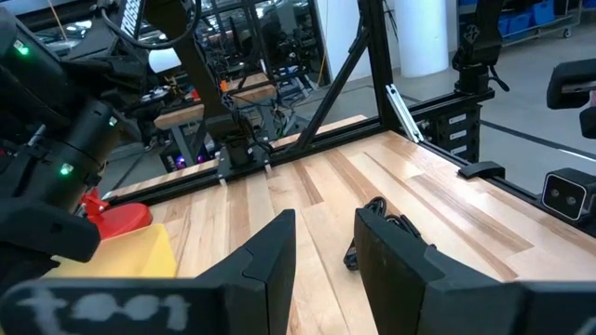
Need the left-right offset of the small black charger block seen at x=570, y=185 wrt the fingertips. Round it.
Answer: Approximately 29 cm to the right.
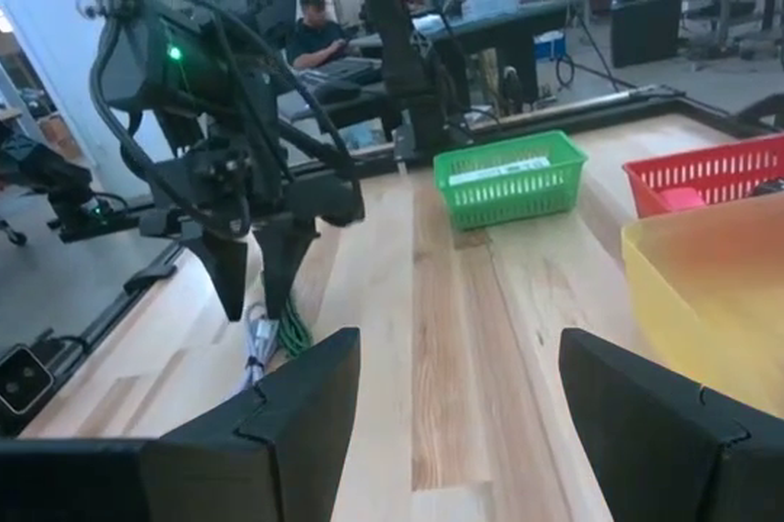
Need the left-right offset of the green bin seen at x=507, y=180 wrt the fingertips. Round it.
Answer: Approximately 8 cm to the right.
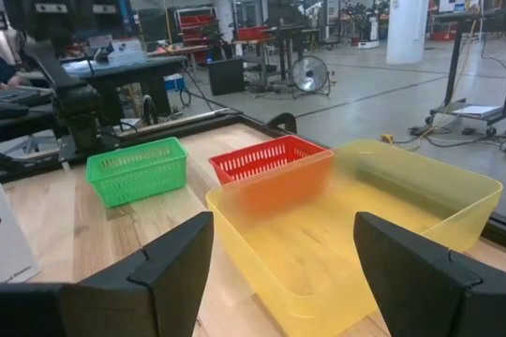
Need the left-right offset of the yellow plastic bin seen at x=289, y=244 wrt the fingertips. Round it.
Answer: Approximately 3 cm to the right.
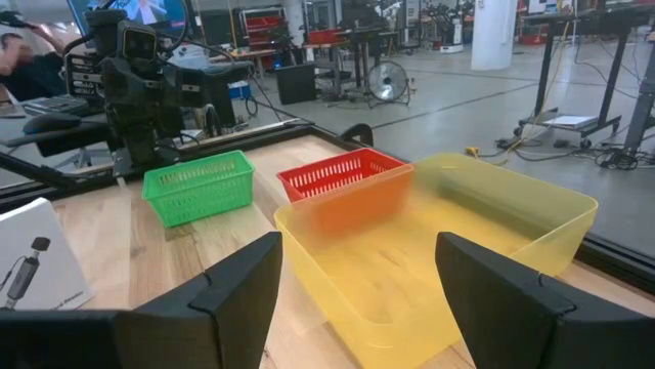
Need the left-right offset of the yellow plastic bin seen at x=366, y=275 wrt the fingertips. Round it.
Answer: Approximately 3 cm to the right.
